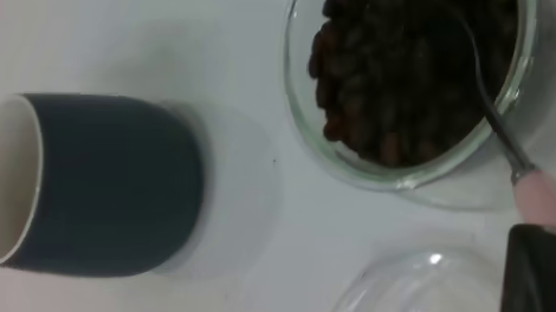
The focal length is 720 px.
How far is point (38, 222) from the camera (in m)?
0.308
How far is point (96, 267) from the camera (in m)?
0.345
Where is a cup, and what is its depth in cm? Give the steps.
Position in the image: (85, 182)
Edges: (82, 276), (87, 95)
Span in pixels = √((87 − 82)² + (276 − 95)²) = 181 px
True span ≈ 8.6 cm
Depth = focal length × true span / span in pixels = 720 × 8.6 / 181 = 34.2 cm
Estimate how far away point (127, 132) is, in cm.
34.3
